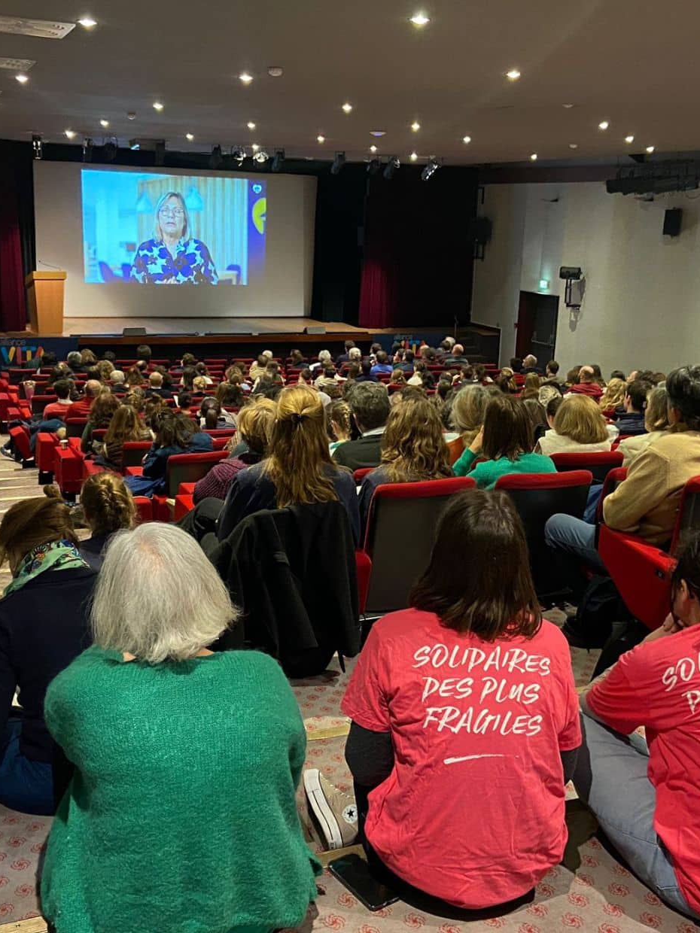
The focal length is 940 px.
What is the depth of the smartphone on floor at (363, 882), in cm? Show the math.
Edge pixels: (339, 857), (385, 907)
True span ≈ 15.4 cm
Span in the image = √((385 − 339)² + (907 − 857)²) = 68 px
Distance = focal length × true span ÷ span in the image = 940 × 15.4 ÷ 68 = 212.9 cm
